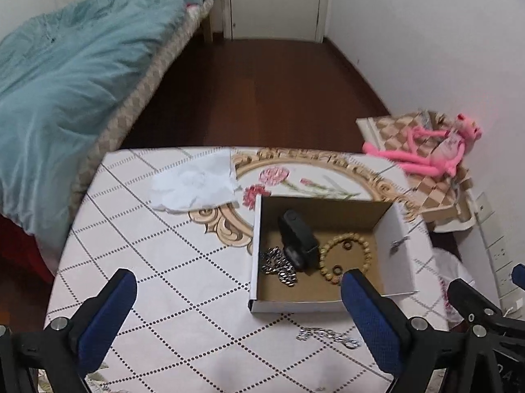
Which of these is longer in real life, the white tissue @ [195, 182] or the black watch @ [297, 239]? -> The white tissue.
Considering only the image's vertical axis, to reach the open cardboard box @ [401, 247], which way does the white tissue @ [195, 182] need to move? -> Down.
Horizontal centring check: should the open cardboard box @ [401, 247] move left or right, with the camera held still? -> Left.
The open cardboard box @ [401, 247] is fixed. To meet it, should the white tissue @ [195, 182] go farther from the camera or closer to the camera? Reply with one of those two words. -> Closer.
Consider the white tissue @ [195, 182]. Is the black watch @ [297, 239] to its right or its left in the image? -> Right.
